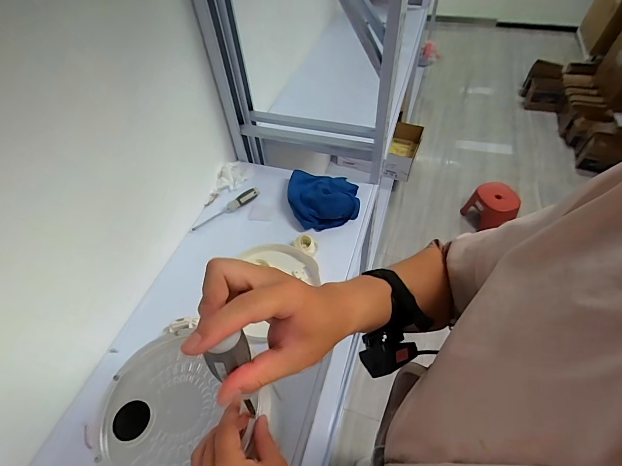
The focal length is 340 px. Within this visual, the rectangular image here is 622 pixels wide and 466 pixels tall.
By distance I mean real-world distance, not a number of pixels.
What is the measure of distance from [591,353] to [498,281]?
0.088 m

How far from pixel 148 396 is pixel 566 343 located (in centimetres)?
42.8

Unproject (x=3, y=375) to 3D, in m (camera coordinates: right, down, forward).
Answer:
(-0.558, 0.260, 0.615)

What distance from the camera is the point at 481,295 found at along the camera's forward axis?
11.57 inches

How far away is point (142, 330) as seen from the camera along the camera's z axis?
2.240 feet

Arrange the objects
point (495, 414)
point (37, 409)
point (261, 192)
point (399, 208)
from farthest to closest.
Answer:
1. point (399, 208)
2. point (261, 192)
3. point (37, 409)
4. point (495, 414)

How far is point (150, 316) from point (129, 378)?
0.303 meters

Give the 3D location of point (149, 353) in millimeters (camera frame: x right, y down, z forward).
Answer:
(-208, 155, 437)

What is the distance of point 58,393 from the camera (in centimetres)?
64.5

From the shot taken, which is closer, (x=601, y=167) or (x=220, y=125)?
(x=220, y=125)

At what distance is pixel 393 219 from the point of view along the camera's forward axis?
6.825ft

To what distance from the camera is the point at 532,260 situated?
27.2cm

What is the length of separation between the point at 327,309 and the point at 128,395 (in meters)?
0.302

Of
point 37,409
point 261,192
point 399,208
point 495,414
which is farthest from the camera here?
point 399,208

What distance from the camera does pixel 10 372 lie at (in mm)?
622

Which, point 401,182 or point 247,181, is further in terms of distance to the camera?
point 401,182

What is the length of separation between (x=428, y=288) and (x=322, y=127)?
2.045ft

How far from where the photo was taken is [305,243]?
767mm

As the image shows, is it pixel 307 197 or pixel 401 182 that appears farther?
pixel 401 182

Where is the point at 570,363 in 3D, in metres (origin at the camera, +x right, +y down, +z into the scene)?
(0.159, 0.080, 0.207)

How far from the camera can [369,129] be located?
34.27 inches

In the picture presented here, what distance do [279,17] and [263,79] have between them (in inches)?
14.10

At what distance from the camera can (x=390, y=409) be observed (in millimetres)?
632
